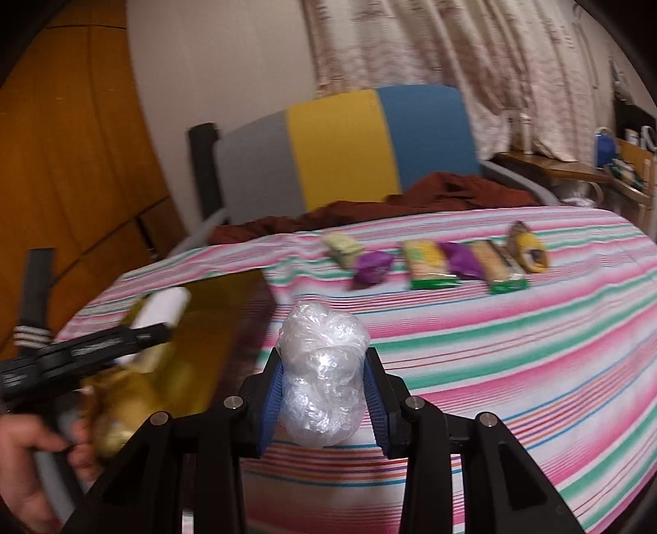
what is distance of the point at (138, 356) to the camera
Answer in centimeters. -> Approximately 18.1 cm
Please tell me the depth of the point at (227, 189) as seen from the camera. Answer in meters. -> Approximately 1.020 m
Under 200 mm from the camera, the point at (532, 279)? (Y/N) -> N
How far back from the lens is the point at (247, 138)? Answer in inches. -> Approximately 36.3 in
